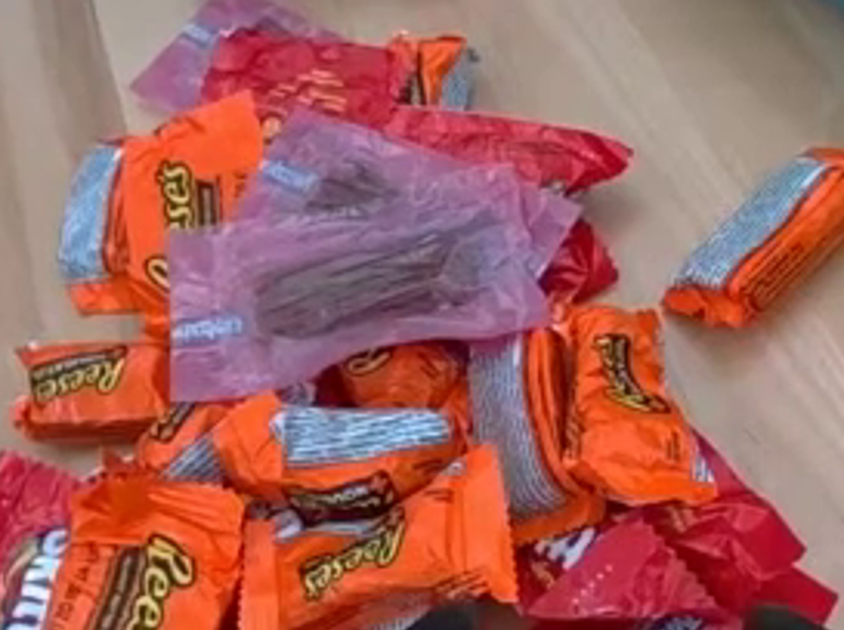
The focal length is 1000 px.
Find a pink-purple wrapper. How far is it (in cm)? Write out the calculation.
Location: (353, 260)
Edges: (174, 322), (537, 242)
Apparent size = √((537 - 174)² + (322 - 242)²) = 372 px
Actual size ≈ 11.0 cm
Depth = focal length × actual size / apparent size = 1000 × 11.0 / 372 = 29.6 cm
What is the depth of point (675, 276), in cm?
31.1
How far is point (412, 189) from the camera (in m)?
0.31
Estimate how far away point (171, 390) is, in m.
0.29
